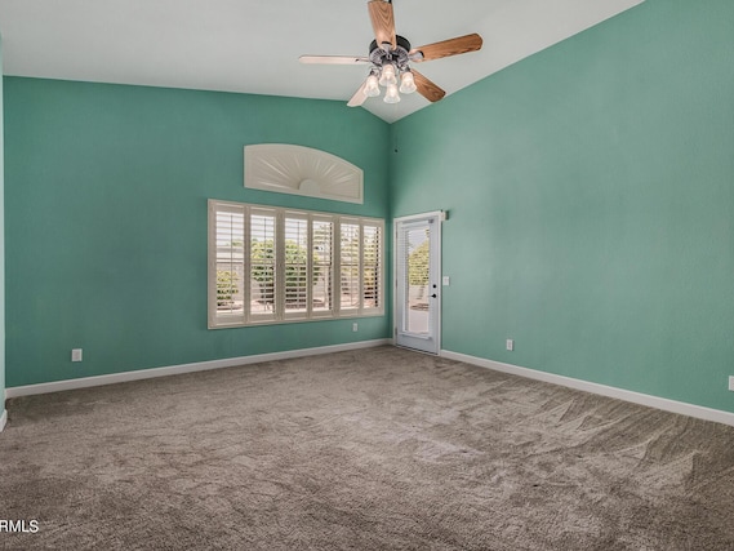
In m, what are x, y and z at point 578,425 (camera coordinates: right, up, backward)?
(1.67, -1.18, -3.19)

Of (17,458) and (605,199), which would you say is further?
(605,199)

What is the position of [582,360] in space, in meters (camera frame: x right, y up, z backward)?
(2.19, -0.87, -4.10)

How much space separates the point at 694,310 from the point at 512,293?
5.62 feet

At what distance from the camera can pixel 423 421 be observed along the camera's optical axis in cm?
324

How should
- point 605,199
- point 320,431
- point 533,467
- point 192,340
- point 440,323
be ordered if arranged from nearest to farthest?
1. point 533,467
2. point 320,431
3. point 605,199
4. point 192,340
5. point 440,323

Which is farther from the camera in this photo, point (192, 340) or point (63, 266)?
point (192, 340)

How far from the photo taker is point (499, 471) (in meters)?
2.43

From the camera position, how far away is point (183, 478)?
232cm

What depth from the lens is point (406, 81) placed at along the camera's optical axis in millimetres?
3098

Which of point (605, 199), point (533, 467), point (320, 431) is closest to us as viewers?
point (533, 467)

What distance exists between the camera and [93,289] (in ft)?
13.5

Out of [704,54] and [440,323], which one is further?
[440,323]

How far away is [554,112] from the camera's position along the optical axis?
14.2 ft

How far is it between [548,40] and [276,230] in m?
3.79

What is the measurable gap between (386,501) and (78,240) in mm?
3920

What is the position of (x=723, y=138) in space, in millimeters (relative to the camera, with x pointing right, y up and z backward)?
(2812, 1081, -3198)

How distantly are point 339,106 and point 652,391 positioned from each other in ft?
16.7

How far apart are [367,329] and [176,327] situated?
2.76m

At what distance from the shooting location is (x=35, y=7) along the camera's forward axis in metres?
2.88

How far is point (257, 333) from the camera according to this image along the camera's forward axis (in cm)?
517

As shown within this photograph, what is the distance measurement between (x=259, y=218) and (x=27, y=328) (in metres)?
2.64

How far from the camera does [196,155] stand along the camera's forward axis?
4704 mm
